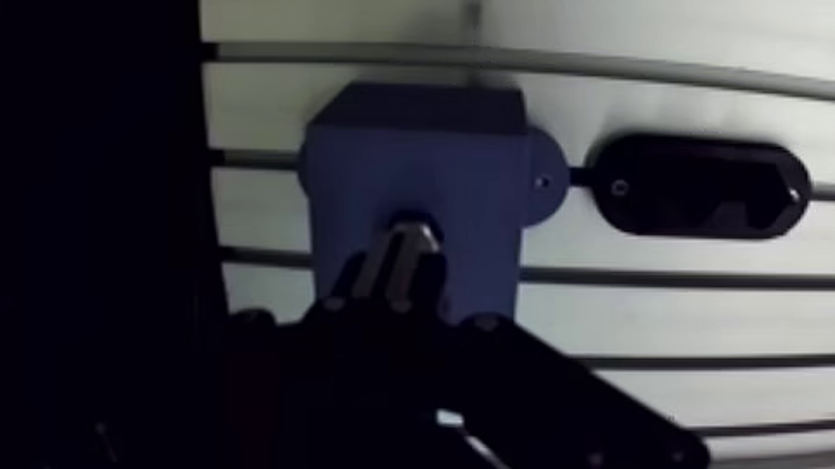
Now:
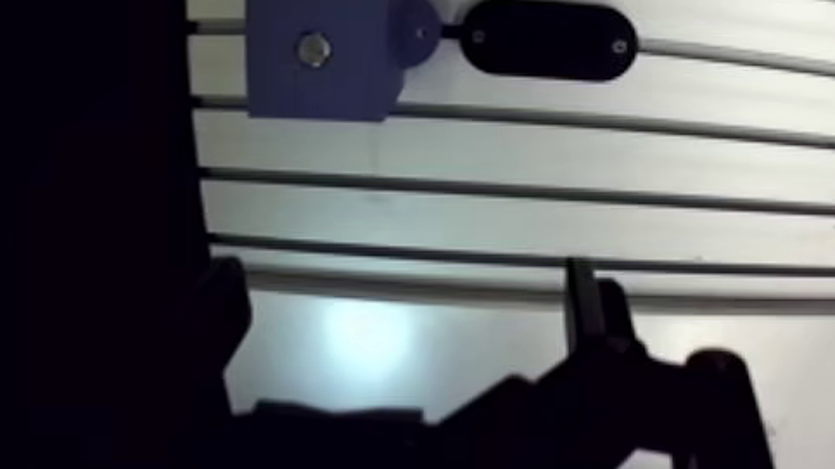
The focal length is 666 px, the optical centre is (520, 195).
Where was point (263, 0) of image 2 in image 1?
[333, 160]
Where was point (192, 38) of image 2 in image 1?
[218, 172]
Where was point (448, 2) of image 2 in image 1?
[575, 137]
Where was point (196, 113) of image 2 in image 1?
[227, 267]
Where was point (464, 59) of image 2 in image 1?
[597, 214]
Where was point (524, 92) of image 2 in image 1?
[664, 250]
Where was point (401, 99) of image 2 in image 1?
[507, 260]
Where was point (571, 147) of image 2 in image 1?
[713, 311]
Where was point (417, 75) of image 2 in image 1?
[535, 234]
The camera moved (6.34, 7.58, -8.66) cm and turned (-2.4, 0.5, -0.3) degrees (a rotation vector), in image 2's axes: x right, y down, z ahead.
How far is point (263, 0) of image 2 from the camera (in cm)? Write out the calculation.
Match in image 1: (333, 160)
Lens distortion: too large to triangulate
Estimated depth ≈ 30.5 cm
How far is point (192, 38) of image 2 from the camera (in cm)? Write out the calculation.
Match in image 1: (218, 172)
Lens distortion: too large to triangulate
Estimated depth ≈ 37.9 cm
